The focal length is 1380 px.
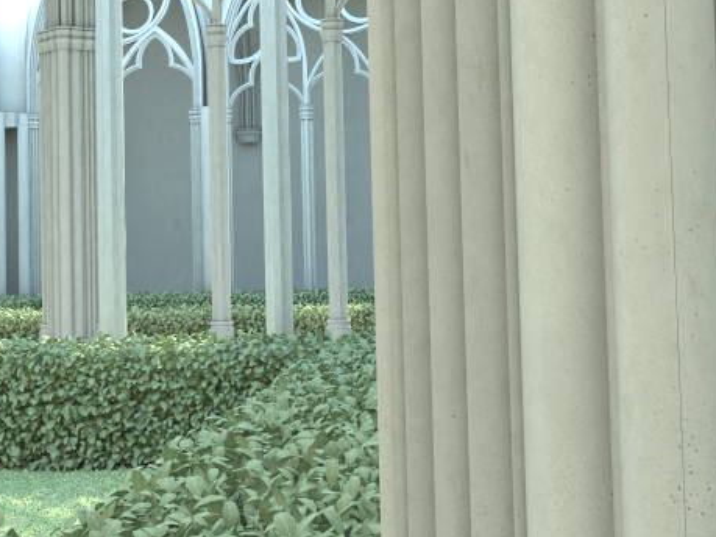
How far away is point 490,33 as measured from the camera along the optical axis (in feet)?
5.71

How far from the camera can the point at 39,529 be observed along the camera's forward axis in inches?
286

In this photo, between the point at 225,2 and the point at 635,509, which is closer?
the point at 635,509

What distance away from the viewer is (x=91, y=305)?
49.7 ft

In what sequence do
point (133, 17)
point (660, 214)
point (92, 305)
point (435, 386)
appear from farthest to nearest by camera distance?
point (133, 17)
point (92, 305)
point (435, 386)
point (660, 214)

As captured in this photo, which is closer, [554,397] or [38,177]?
[554,397]

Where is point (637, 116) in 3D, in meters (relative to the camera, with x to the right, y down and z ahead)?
(0.31, -0.17, 1.55)

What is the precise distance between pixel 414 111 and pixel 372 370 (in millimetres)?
5104

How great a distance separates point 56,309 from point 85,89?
2439 millimetres

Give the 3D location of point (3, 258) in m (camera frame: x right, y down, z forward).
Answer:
(-6.04, -0.17, 23.41)

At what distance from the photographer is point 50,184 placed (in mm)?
15151

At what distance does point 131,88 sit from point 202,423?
19.6 m

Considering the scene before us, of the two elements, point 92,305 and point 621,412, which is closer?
point 621,412

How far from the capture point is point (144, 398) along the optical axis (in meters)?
9.48

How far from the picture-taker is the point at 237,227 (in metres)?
27.9

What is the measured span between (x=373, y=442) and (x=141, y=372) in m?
5.80

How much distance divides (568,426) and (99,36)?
934 centimetres

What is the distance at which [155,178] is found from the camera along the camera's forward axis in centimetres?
2797

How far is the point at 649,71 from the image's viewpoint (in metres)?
1.54

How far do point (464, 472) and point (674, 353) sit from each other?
0.36 m

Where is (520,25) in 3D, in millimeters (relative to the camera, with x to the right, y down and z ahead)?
(197, -294, 1670)

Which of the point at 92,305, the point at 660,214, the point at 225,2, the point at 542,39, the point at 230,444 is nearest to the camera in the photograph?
the point at 660,214

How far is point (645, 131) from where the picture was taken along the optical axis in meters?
1.54
